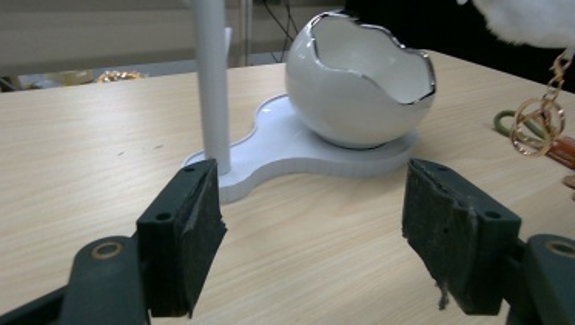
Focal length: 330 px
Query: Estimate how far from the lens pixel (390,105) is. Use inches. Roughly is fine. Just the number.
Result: 10
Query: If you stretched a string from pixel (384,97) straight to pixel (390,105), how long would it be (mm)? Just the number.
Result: 8
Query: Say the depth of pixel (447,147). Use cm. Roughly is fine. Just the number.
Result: 34
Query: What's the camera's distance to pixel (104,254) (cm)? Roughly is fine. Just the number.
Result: 6
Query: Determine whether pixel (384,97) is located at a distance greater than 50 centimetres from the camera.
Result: No.
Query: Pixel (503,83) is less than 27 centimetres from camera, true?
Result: No.
